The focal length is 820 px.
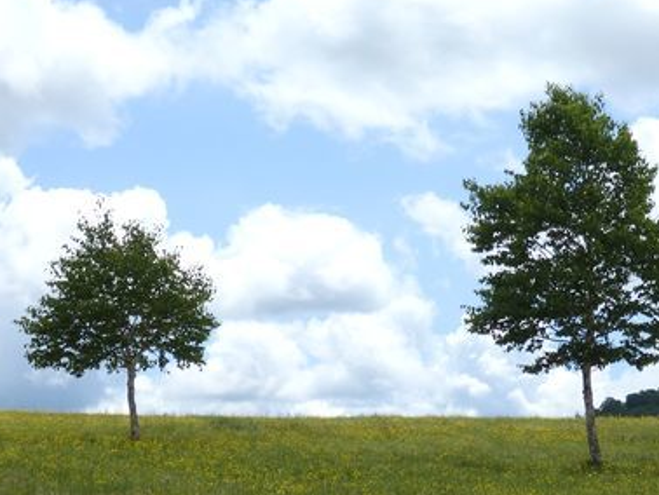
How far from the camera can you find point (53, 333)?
43251 mm

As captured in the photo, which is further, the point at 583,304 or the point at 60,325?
the point at 60,325

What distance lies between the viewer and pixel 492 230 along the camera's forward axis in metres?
37.5

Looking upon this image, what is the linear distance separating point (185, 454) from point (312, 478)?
796 centimetres

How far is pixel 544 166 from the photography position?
1462 inches

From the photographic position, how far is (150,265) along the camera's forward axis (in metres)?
43.5

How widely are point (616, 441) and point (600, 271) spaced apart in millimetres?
13153

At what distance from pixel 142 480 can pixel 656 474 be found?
19.5 meters

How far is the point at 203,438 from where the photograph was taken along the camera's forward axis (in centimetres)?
4100

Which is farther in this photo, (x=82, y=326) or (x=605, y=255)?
(x=82, y=326)

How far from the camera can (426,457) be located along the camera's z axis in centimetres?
3517

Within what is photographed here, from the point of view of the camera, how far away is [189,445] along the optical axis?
37.4 meters

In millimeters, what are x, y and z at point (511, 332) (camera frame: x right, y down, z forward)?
(8419, 3911, 37283)

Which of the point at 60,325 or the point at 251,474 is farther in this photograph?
the point at 60,325

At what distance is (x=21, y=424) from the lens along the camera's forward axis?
46.8 m

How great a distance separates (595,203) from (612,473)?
39.6 ft

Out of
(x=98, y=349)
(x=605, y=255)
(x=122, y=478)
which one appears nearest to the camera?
(x=122, y=478)

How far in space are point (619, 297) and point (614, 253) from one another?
203 cm

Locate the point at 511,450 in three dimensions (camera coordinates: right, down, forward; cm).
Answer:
(897, 1000, 3945)

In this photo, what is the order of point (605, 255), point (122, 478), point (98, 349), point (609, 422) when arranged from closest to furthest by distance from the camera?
1. point (122, 478)
2. point (605, 255)
3. point (98, 349)
4. point (609, 422)

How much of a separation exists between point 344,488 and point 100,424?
26.1 m

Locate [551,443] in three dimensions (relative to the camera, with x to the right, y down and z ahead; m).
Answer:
(11.94, 10.54, 42.99)

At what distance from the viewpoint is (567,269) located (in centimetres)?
3571
